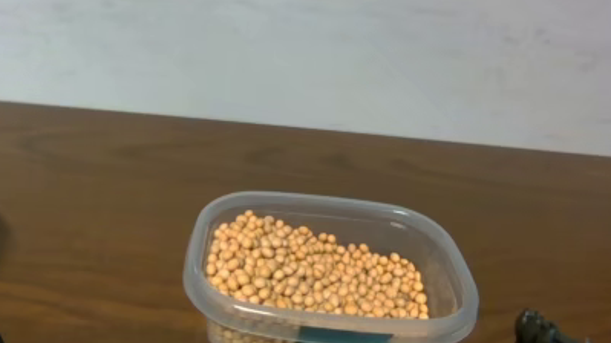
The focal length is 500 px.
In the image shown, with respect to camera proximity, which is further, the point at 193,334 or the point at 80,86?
the point at 80,86

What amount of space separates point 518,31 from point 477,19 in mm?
51

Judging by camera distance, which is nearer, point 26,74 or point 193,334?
point 193,334

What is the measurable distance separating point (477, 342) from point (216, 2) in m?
0.428

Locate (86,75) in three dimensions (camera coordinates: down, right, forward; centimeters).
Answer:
(-11.5, -26.2, 57.7)

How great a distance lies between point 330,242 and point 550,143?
45.8 centimetres

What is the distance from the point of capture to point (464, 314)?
261 mm

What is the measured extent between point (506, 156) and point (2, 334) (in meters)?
0.572

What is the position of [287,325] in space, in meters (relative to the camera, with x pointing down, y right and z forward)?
(0.074, -0.009, 0.237)

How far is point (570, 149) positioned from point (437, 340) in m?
0.522

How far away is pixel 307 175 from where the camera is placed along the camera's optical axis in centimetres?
52.5

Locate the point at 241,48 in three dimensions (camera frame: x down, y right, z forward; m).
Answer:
(-0.142, -0.076, 0.581)

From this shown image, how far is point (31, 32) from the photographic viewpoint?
0.548m

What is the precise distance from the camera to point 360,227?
339 millimetres

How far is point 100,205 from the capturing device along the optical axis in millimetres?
421

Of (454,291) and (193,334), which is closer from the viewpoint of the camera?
(454,291)

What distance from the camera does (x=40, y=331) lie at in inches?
11.45

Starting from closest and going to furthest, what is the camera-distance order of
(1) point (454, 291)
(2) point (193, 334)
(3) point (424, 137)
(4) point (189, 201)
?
(1) point (454, 291) < (2) point (193, 334) < (4) point (189, 201) < (3) point (424, 137)

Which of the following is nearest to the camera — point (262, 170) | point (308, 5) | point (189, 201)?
point (189, 201)

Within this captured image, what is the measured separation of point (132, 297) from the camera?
1.081ft

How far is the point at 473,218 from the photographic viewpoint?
0.497 metres

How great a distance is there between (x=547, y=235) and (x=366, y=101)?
25.1cm

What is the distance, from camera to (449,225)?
47.6cm
